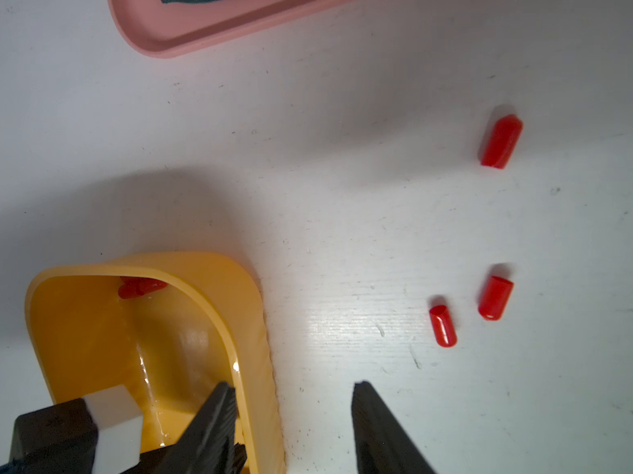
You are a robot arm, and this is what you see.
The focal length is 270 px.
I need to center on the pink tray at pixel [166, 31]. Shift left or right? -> left
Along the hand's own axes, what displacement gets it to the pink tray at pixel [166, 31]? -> left 3.1 inches, up 4.8 inches, forward 5.8 inches
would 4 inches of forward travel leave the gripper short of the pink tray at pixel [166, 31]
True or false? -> true
